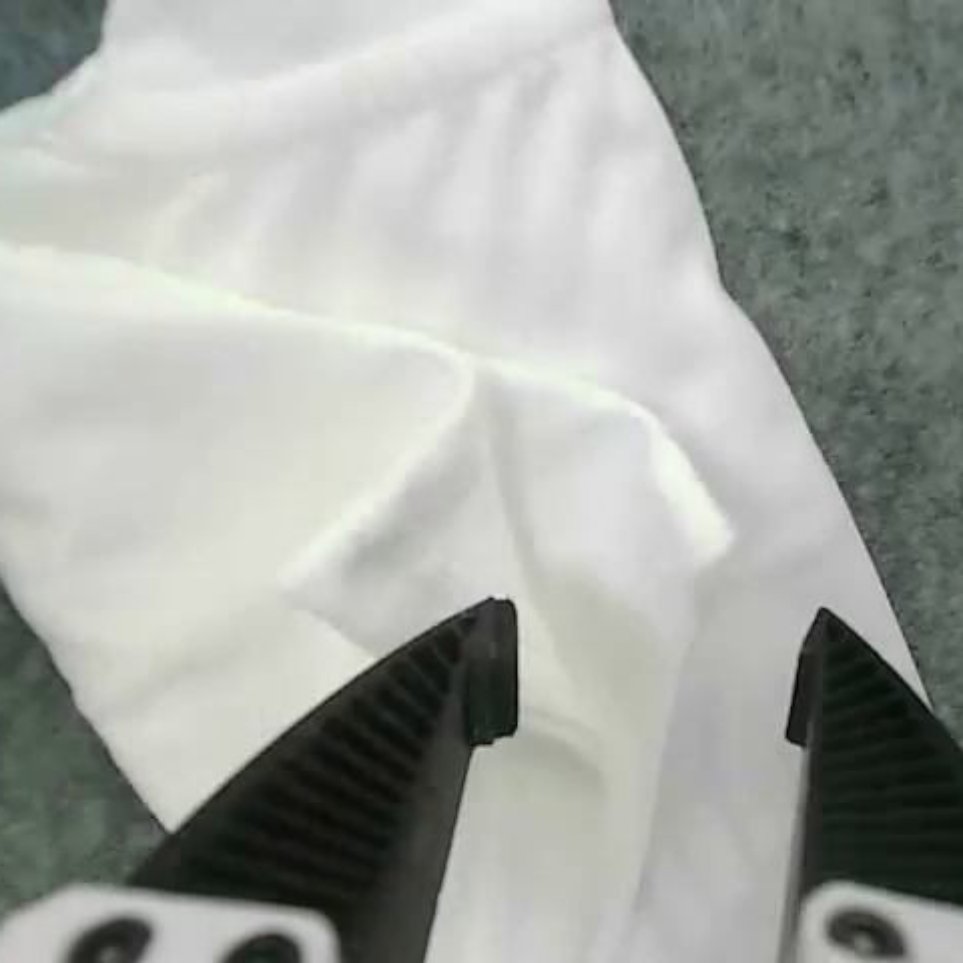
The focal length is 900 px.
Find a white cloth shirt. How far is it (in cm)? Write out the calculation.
Location: (336, 336)
Edge pixels: (55, 658), (755, 335)
Size in pixels = √((755 − 55)² + (658 − 335)²) = 771 px
Actual size ≈ 12.0 cm
Distance = focal length × actual size ÷ size in pixels = 900 × 12.0 ÷ 771 = 14.0 cm
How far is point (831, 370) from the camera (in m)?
0.160
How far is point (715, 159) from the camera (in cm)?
14.9
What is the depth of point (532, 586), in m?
0.146
